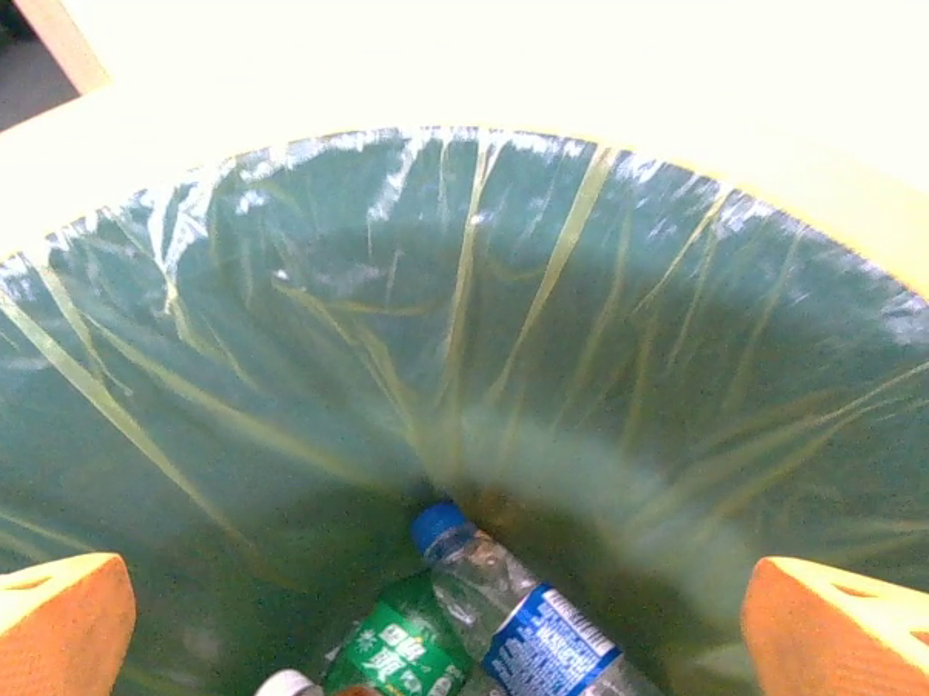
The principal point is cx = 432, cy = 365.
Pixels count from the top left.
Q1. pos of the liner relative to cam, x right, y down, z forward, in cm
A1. (3.6, -1.6, 17.1)

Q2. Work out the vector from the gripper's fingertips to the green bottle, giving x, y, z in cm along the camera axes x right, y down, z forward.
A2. (-1.7, 10.9, 20.4)

